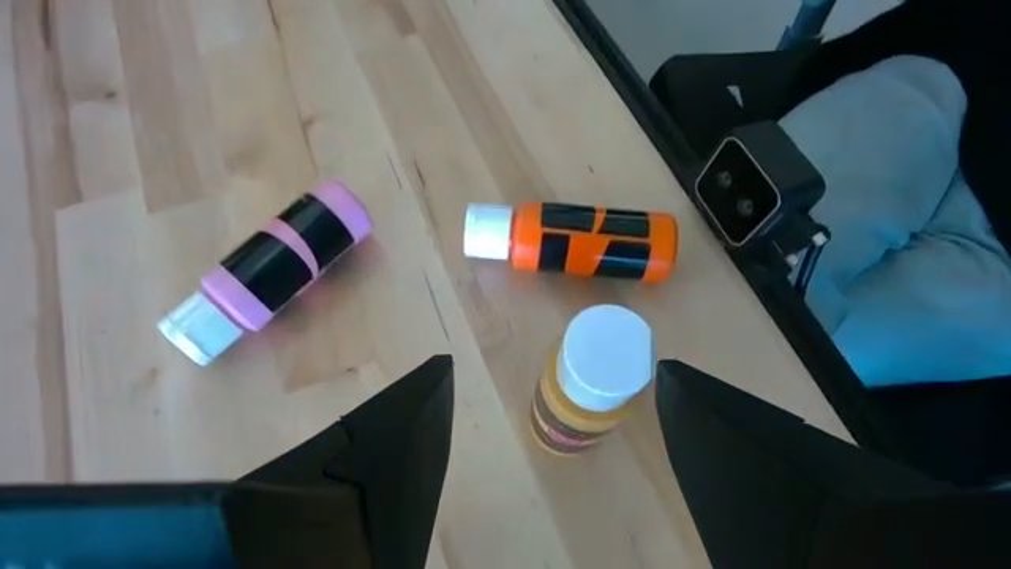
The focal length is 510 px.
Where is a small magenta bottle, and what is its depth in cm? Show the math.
Pixel: (286, 255)
Opposite edges: (179, 348), (354, 198)
Size in the image = √((354 - 179)² + (348 - 198)²) = 230 px
True size ≈ 9.8 cm
Distance from the camera = focal length × true size / size in the image = 510 × 9.8 / 230 = 21.7 cm
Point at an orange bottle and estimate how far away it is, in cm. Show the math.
Pixel: (577, 239)
Opposite edges: (465, 230), (676, 249)
Size in the image = √((676 - 465)² + (249 - 230)²) = 212 px
True size ≈ 9.7 cm
Distance from the camera = focal length × true size / size in the image = 510 × 9.7 / 212 = 23.3 cm
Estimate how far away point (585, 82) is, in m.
0.32
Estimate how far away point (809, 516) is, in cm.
6.0
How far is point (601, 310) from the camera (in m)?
0.15
